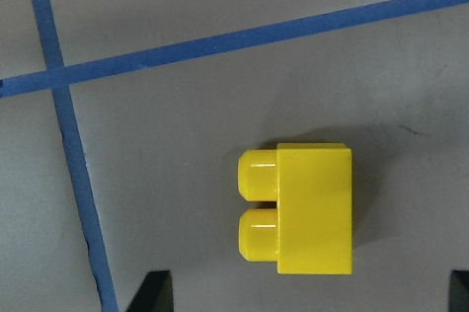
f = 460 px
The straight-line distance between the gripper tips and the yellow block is seven centimetres.
